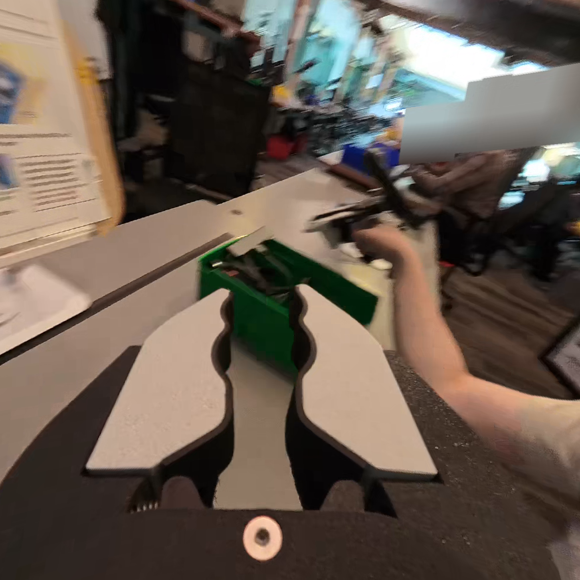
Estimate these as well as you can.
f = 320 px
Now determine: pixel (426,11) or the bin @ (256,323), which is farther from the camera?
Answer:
pixel (426,11)
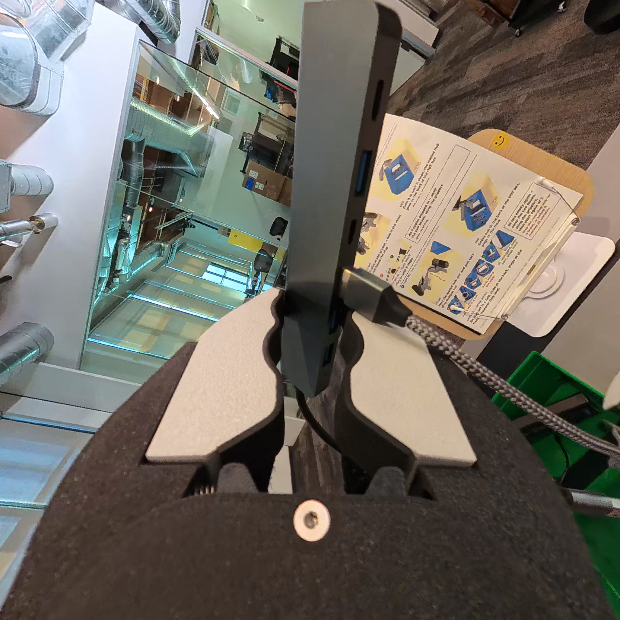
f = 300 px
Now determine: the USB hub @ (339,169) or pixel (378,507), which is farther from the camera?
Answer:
the USB hub @ (339,169)
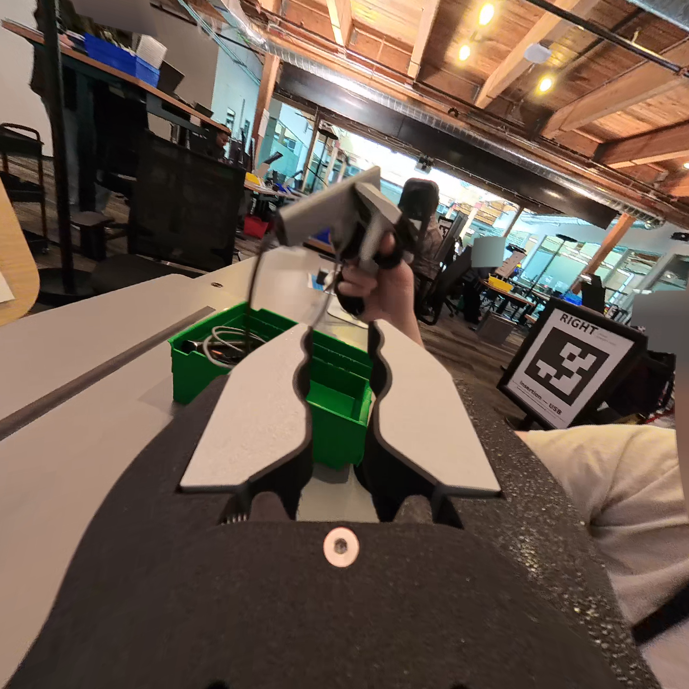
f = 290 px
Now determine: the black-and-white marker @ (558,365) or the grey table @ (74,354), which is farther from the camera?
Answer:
the black-and-white marker
